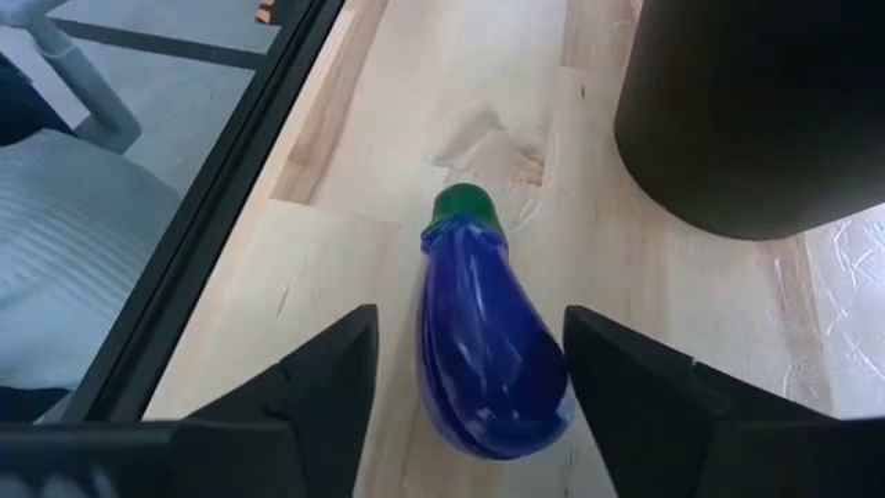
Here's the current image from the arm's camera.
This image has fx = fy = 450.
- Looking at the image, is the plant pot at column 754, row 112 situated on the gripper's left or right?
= right
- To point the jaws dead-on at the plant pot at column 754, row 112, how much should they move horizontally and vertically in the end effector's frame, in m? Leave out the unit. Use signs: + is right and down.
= 0.062, -0.048
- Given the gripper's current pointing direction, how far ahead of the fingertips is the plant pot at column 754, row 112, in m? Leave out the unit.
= 0.012
